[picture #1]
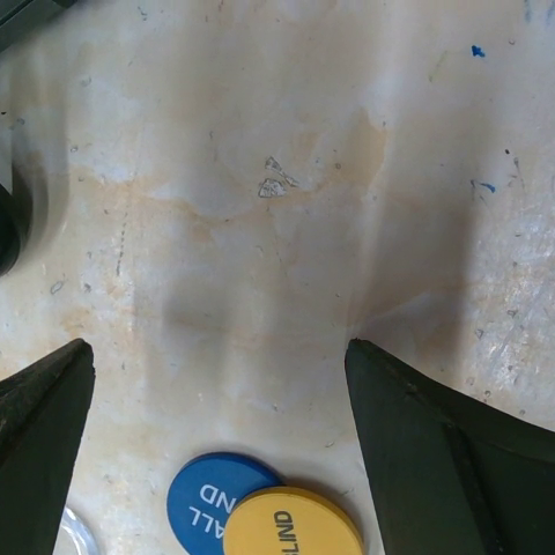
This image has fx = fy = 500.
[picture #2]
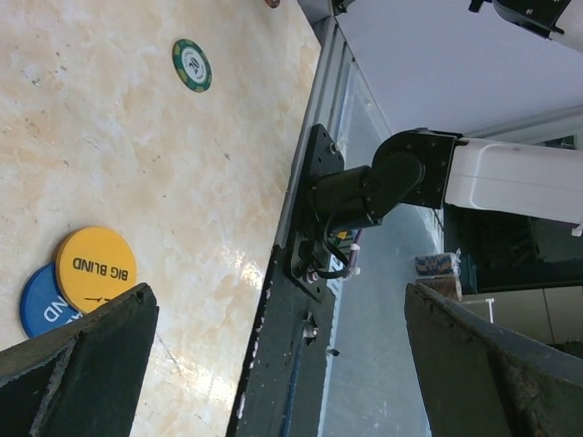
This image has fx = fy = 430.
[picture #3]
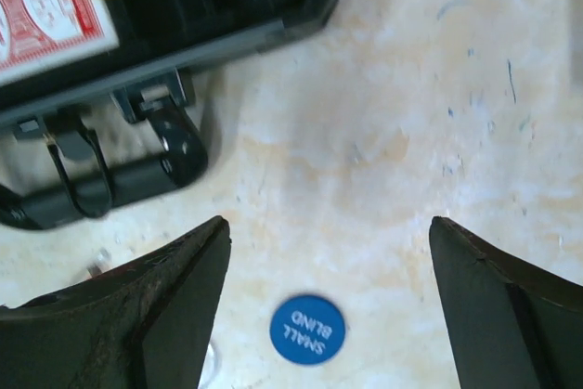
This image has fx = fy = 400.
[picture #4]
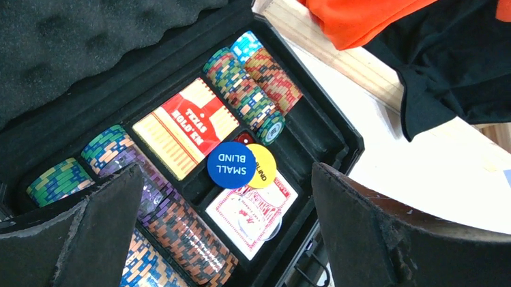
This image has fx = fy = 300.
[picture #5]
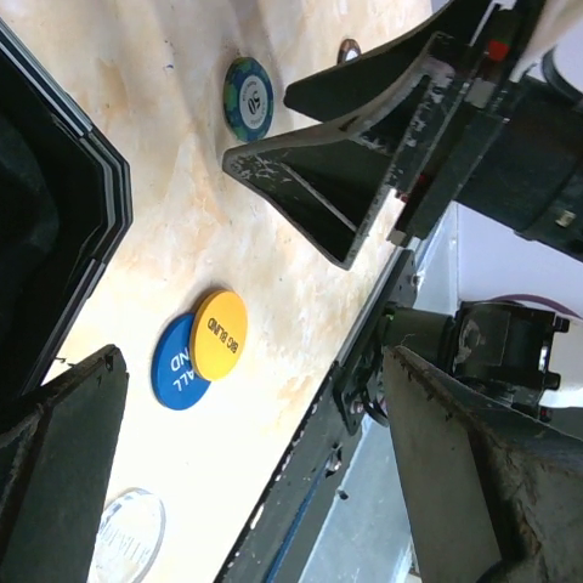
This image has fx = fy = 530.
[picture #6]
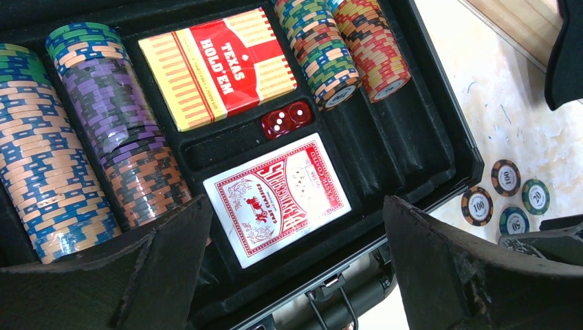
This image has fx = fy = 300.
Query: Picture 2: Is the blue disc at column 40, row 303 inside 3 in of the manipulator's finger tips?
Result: No.
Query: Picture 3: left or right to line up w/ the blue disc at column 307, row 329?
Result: left
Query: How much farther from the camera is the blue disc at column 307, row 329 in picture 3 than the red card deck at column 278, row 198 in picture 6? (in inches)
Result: 1.9
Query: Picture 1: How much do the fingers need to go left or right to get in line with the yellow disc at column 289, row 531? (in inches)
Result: right 0.8
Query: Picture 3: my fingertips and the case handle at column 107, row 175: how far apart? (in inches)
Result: 5.7
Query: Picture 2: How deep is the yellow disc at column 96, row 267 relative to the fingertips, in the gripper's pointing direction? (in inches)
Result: 2.1
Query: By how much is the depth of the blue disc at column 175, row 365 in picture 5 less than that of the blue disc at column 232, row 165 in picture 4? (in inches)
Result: 1.6
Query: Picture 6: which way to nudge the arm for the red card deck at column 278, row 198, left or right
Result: left
